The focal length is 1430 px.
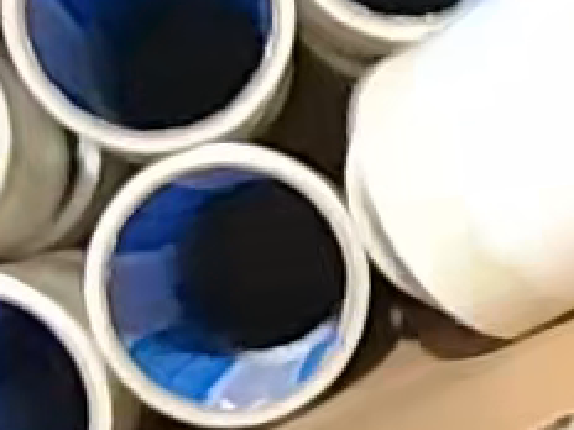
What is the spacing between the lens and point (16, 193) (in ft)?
1.948

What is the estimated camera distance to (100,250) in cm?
46.2

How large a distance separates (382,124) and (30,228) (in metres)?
0.246

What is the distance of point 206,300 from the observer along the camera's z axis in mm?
650

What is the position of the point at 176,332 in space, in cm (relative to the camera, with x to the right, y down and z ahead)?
(-4.4, 4.8, 59.0)

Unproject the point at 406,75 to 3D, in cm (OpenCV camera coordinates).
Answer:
(3.4, -3.9, 40.1)

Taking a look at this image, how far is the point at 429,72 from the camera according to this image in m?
0.402

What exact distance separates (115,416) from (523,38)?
0.568 feet

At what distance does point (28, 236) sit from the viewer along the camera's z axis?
1.979 feet

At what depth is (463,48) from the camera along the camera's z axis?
405mm

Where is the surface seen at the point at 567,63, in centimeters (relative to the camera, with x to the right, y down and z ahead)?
(8.0, -4.4, 40.3)

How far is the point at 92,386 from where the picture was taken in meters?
0.453

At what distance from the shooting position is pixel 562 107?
0.400m

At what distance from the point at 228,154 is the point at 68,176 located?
0.165 meters

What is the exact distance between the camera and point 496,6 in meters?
0.410
